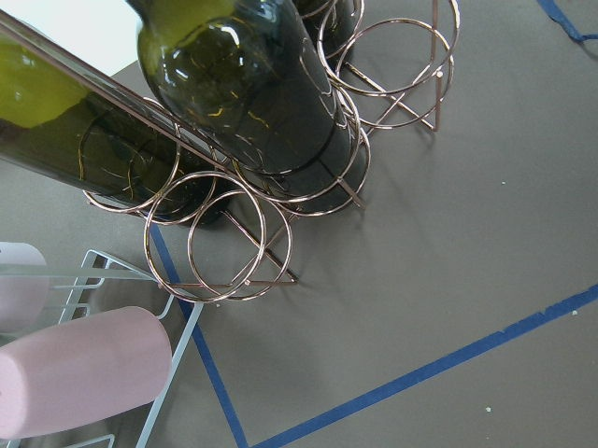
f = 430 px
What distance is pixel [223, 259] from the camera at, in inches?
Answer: Around 16 in.
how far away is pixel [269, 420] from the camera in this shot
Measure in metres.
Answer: I'd say 0.37 m.
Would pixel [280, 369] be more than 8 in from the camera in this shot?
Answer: Yes.
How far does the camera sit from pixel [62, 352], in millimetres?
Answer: It's 270 mm away.
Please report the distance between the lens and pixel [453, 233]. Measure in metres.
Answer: Approximately 0.35 m.
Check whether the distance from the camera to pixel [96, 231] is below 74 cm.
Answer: Yes.
